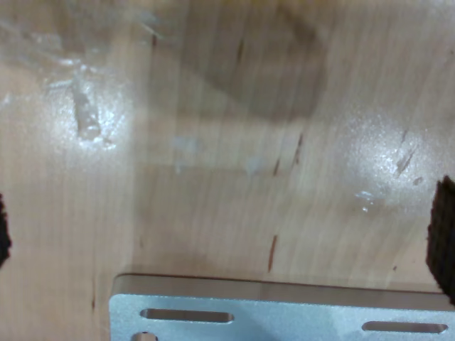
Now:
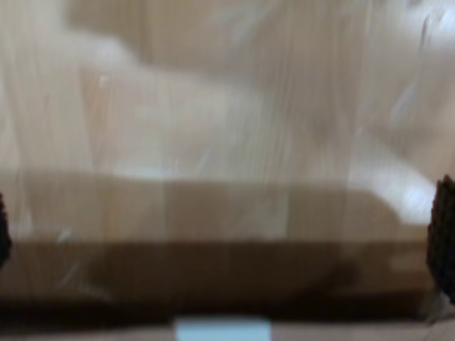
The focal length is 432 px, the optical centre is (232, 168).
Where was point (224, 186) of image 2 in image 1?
out of view
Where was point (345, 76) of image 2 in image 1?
out of view
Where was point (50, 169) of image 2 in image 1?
out of view
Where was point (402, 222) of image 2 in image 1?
out of view
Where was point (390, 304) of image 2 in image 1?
out of view
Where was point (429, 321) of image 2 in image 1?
out of view
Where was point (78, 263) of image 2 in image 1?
out of view
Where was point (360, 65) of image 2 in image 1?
out of view
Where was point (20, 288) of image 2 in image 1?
out of view
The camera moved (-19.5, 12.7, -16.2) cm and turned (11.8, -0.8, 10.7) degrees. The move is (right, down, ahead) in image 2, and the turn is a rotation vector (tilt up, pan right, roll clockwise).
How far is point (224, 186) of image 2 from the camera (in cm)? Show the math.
Same point in image 1: out of view, so can't triangulate
Depth by eye ≈ 31.0 cm
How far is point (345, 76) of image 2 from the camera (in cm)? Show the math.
Same point in image 1: out of view, so can't triangulate
Depth by eye ≈ 28.9 cm
